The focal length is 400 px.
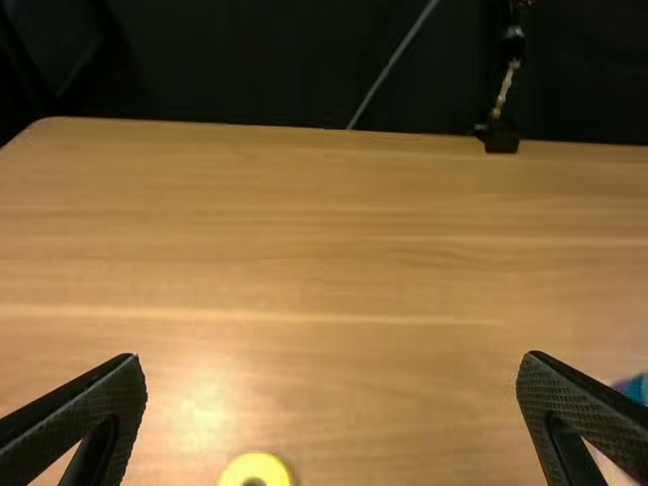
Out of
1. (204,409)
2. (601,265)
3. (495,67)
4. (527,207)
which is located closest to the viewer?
(204,409)

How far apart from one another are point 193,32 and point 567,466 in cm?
65.0

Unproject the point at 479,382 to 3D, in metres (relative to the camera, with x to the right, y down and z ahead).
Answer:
(0.119, 0.111, 0.308)

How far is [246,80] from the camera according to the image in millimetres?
604

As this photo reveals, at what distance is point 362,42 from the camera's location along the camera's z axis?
57.9 centimetres

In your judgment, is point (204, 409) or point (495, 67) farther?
point (495, 67)

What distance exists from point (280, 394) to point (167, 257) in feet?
0.60

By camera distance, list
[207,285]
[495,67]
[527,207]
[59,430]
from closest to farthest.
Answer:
[59,430]
[207,285]
[527,207]
[495,67]

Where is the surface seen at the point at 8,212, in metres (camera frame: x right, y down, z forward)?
(-0.343, -0.031, 0.422)

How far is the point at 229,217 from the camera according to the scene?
0.44 m

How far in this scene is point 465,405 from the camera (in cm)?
29.3

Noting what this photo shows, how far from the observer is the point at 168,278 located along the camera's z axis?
1.204 ft

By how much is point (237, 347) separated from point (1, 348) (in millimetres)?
181

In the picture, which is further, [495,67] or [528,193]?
[495,67]

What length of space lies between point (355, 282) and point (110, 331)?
215 millimetres

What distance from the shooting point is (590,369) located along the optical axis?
32.2 cm

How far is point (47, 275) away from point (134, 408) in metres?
0.36

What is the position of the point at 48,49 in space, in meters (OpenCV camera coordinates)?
(-0.414, -0.284, 0.581)

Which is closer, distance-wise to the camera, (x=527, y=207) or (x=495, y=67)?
(x=527, y=207)

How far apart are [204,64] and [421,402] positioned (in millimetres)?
551

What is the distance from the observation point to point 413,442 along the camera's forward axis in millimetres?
271

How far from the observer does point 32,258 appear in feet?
1.23

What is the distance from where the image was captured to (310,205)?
1.519ft
